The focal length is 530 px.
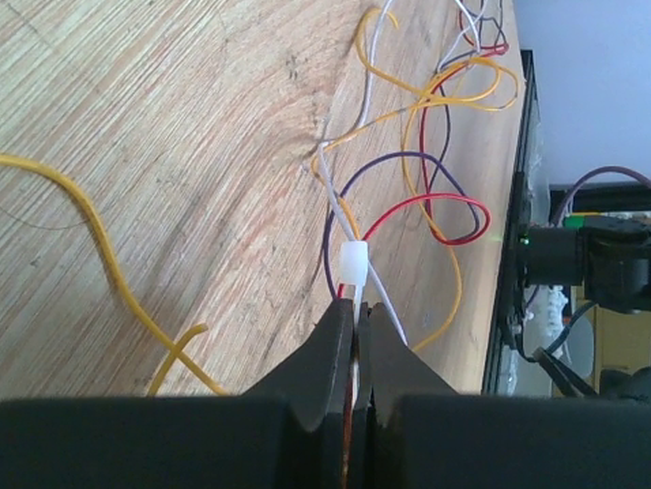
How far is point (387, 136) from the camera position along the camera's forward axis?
0.882 feet

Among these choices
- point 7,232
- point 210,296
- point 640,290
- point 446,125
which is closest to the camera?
point 7,232

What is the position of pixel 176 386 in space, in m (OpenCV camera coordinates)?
(-0.039, 0.037, 0.141)

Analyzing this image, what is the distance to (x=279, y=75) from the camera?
185 mm

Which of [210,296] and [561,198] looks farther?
[561,198]

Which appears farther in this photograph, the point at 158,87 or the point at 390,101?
the point at 390,101

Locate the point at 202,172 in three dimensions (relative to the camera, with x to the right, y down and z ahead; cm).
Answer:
(-3.4, -2.0, 15.1)

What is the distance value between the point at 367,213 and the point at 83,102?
148 mm

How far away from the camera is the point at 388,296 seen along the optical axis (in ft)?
0.882

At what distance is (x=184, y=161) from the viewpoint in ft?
0.474

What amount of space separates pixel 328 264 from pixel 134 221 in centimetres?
9.6

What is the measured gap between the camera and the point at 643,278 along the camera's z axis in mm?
475

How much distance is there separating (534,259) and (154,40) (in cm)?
49.1

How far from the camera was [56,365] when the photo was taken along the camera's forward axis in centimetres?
11.1

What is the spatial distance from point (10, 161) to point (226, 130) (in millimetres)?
67

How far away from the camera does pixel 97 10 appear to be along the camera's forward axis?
0.121 m

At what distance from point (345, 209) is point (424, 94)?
121mm

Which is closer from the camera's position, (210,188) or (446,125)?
(210,188)

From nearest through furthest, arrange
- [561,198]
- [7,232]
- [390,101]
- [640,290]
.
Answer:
1. [7,232]
2. [390,101]
3. [640,290]
4. [561,198]

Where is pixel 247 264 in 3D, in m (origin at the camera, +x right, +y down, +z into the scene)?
(-0.024, 0.006, 0.168)

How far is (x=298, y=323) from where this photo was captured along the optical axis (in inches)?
7.65

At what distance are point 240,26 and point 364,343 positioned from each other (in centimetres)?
11.0

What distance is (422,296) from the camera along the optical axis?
1.044 ft
